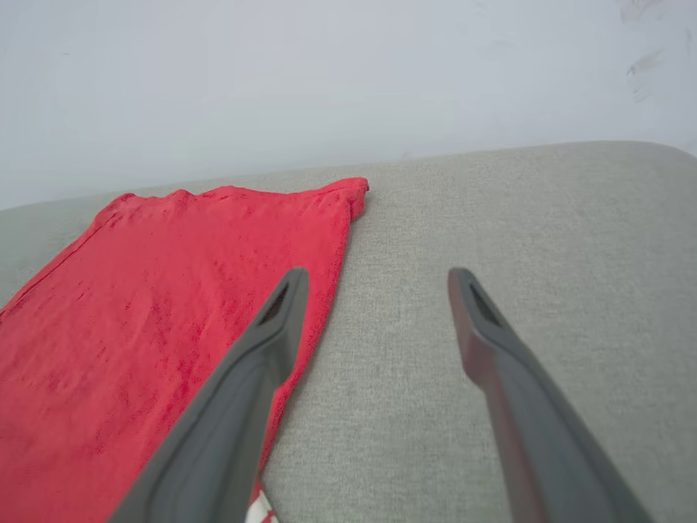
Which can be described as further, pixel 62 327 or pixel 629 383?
pixel 62 327

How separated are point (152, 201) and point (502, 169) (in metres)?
0.421

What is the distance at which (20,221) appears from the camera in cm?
50.9

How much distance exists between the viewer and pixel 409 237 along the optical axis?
309 millimetres

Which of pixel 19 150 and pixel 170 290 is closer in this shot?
pixel 170 290

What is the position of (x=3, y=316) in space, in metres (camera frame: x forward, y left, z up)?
(0.342, 0.326, -0.052)

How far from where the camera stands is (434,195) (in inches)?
13.83

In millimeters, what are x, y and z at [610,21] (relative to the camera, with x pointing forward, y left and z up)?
(428, -347, 319)

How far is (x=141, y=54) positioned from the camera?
0.543 metres

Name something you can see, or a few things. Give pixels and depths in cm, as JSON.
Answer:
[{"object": "garment", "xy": [128, 348], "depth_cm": 28.3}]

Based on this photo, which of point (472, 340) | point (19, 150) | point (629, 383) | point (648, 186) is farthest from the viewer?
point (19, 150)

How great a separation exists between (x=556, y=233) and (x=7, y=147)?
0.954 metres

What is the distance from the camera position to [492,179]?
356mm

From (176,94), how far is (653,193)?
2.159 ft

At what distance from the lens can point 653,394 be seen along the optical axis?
188 millimetres

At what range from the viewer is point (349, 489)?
18.9 cm

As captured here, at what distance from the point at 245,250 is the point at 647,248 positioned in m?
0.341

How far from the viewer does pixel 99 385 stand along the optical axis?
26.5 cm
